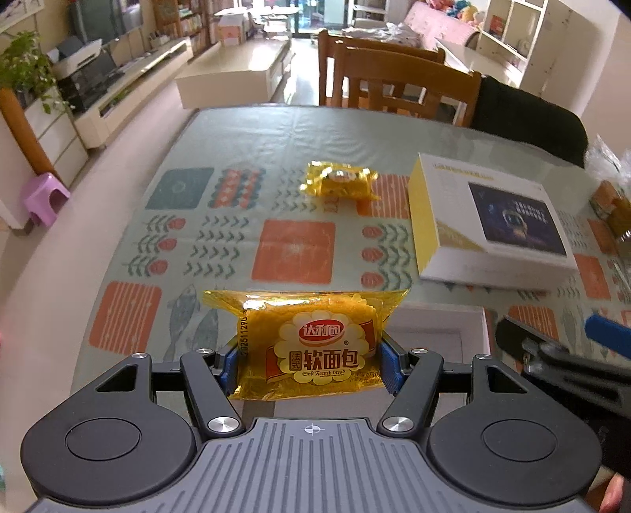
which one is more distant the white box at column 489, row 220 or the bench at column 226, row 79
The bench.
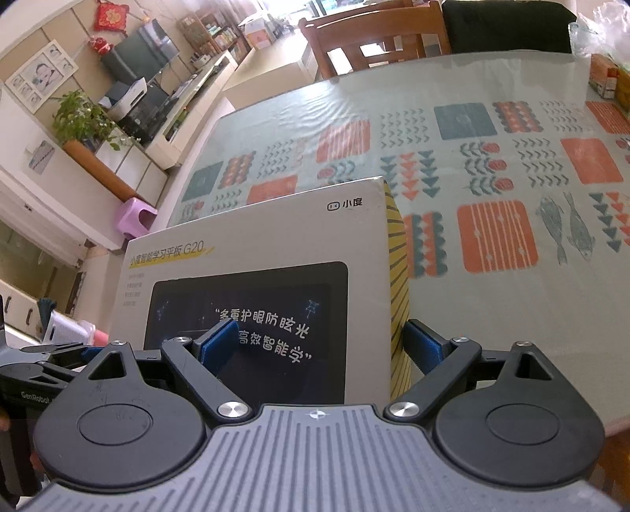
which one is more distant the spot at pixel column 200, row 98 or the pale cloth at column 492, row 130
The spot at pixel column 200, row 98.
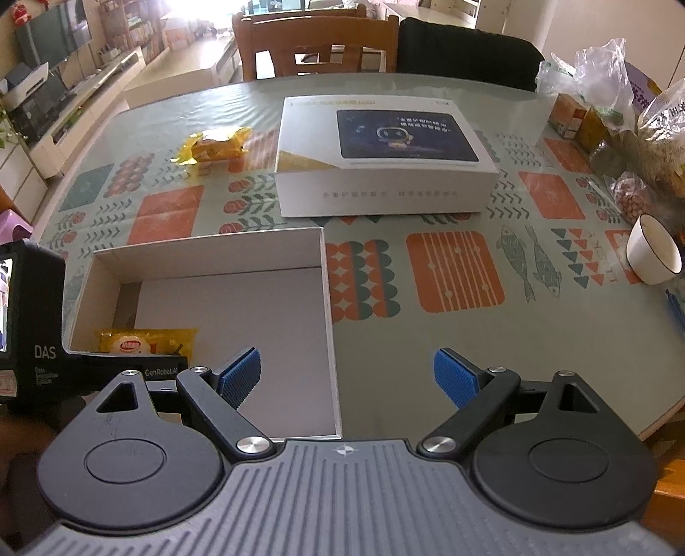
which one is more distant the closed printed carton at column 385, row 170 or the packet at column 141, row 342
The closed printed carton.
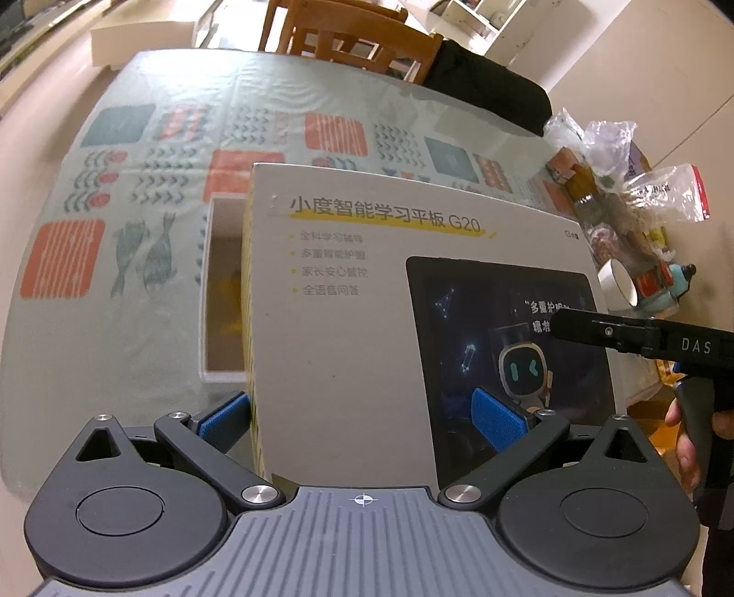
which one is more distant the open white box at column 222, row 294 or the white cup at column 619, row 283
The white cup.
